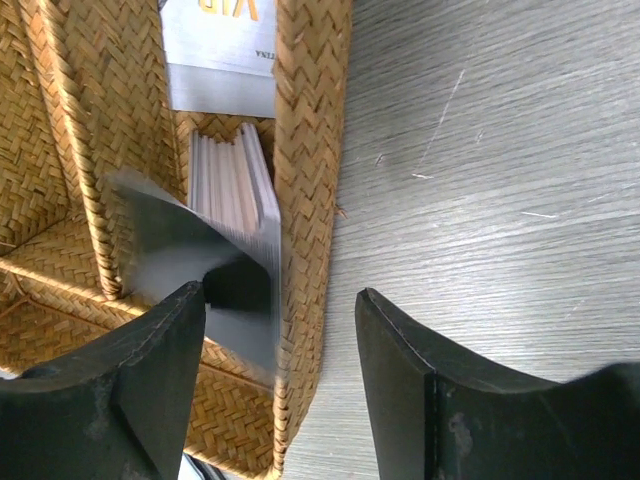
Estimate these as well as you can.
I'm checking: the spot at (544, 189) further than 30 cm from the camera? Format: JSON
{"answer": false}
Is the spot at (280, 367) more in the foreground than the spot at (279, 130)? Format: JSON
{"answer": false}
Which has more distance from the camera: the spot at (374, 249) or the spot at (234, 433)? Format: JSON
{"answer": "spot at (234, 433)"}
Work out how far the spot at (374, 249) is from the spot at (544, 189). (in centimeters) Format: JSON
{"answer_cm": 7.6}
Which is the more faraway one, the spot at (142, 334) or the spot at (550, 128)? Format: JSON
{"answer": "spot at (550, 128)"}
